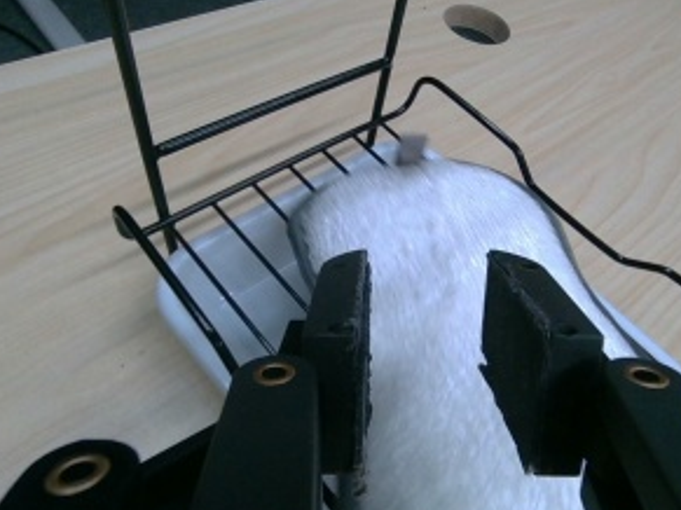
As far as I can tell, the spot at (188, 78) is 28.0 cm from the camera.
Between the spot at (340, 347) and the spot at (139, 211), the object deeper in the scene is the spot at (139, 211).
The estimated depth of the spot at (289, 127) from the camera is 26.9 cm.
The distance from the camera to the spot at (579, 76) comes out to 33.7 cm.
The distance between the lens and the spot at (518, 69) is 33.1 cm.
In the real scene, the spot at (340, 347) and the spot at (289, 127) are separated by 21.3 cm, point to point.
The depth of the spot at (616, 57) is 35.9 cm.
